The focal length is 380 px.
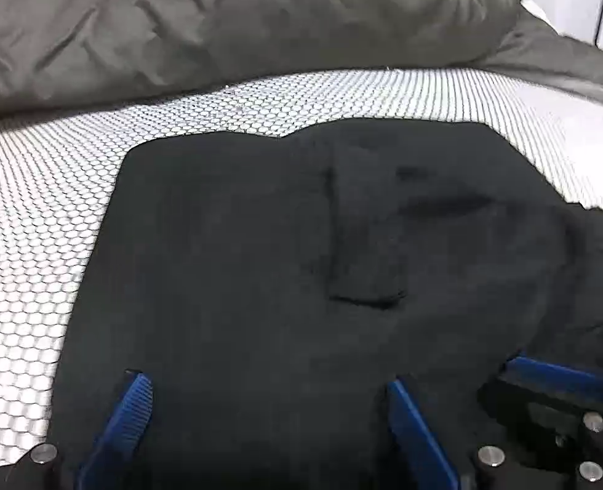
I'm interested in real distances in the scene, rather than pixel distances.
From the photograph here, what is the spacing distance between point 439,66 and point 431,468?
54.5 centimetres

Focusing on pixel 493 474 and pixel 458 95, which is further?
pixel 458 95

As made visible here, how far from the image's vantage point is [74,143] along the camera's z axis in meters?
0.324

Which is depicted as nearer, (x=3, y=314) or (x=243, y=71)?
(x=3, y=314)

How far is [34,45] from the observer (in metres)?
0.336

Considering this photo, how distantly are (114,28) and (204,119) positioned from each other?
6.93 inches

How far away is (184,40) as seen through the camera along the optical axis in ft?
1.206

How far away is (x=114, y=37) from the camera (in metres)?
0.353

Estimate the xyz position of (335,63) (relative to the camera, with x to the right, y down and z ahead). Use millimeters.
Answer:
(46, -227, 440)

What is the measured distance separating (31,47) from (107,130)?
0.599 ft

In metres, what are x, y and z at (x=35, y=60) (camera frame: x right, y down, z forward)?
(-0.308, -0.232, 0.338)

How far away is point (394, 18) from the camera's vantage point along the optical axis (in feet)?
1.345

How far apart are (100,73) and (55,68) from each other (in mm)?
62

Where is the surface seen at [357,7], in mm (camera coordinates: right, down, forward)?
(71, -285, 391)

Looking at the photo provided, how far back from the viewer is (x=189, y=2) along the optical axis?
353 millimetres

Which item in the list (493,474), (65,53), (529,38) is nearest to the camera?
(493,474)

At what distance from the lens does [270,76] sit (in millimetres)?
427

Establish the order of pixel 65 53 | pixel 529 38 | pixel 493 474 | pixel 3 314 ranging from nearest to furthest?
pixel 493 474 → pixel 3 314 → pixel 65 53 → pixel 529 38

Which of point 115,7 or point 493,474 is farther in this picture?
point 115,7

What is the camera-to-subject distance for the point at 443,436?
73 mm

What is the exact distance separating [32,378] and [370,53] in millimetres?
480

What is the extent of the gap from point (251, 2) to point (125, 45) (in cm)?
14.8

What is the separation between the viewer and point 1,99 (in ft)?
1.098
